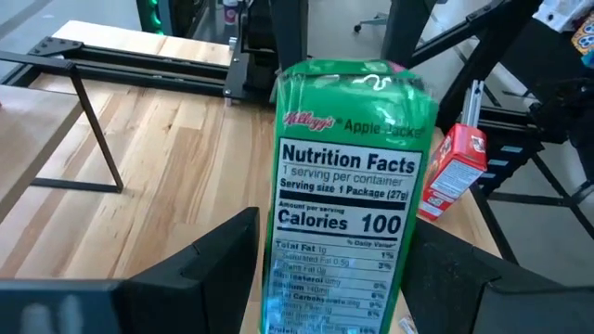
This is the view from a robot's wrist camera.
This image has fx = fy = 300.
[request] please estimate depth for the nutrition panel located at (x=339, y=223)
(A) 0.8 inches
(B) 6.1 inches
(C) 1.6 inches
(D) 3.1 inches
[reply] D
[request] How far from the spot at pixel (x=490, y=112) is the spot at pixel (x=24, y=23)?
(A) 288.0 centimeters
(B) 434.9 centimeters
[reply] A
